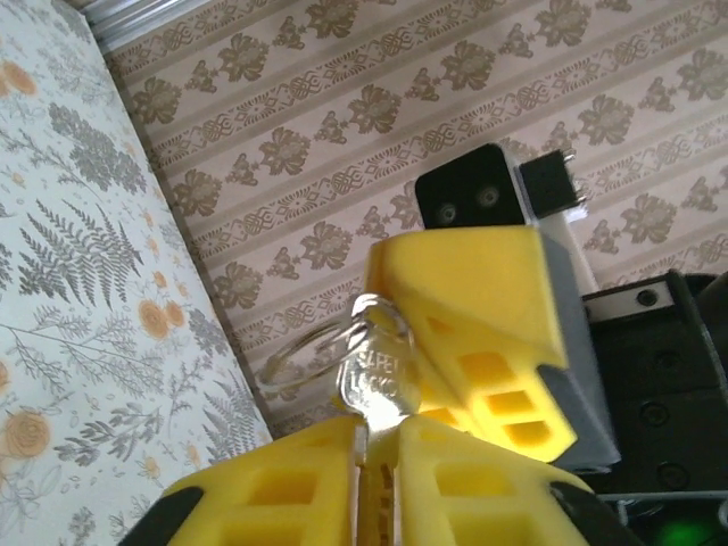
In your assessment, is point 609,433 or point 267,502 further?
point 609,433

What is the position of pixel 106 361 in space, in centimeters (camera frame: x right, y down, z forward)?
(-20.4, 6.8, 34.2)

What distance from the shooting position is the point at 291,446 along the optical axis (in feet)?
0.250

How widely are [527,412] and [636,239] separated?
1.932ft

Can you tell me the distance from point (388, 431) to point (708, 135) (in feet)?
2.269

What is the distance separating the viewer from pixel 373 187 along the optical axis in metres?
0.600

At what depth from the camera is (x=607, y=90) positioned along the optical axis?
577 millimetres

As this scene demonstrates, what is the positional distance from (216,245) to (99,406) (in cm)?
33.1

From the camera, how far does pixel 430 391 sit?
98 mm

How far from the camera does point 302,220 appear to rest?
0.608 metres

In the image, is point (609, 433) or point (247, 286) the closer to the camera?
point (609, 433)

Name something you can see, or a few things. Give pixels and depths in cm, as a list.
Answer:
- key [378,390]: 8.2 cm

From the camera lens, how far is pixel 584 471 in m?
0.109

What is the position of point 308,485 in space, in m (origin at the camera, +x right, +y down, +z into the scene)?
(-0.009, 0.032, 0.067)

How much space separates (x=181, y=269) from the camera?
1.719 feet

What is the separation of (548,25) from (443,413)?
2.090ft

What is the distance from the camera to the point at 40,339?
292 millimetres

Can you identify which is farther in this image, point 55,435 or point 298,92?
point 298,92
